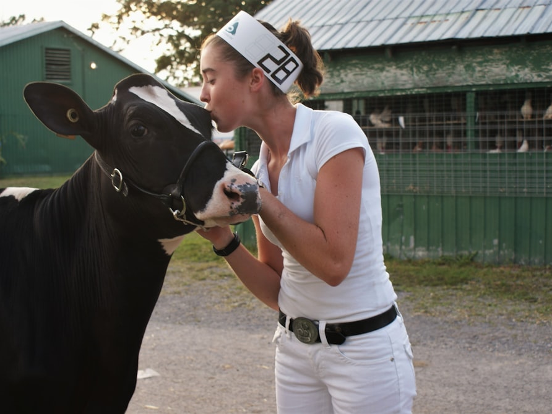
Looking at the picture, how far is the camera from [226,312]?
24.0 ft

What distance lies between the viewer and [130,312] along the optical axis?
2.71 meters

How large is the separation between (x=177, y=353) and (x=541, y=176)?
5.72m

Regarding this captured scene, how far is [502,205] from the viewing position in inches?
368

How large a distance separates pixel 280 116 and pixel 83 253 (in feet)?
3.21

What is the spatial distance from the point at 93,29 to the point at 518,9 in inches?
1110

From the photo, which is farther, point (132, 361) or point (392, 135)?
point (392, 135)

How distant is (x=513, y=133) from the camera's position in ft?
31.9

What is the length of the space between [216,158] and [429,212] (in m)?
7.84

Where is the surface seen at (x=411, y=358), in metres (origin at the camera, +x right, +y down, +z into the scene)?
(0.50, 0.56, 2.51)

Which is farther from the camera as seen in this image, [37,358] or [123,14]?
[123,14]

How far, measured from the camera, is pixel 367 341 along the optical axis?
2.40m

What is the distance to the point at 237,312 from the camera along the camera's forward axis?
7314 millimetres

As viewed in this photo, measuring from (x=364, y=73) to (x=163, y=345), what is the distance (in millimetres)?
5853

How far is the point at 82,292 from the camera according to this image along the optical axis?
2734mm

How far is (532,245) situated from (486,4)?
3.86 meters

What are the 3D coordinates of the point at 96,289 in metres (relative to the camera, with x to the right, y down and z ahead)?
(-0.72, 0.33, 2.73)

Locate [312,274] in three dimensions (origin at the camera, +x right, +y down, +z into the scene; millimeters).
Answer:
(133, 243, 2453)

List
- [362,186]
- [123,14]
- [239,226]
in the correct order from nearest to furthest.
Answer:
[362,186], [239,226], [123,14]

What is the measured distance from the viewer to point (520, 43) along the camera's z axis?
9367mm

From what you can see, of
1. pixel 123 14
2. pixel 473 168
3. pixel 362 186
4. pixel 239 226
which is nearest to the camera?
pixel 362 186

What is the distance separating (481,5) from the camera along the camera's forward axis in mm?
10488

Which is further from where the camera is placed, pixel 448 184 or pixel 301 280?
pixel 448 184
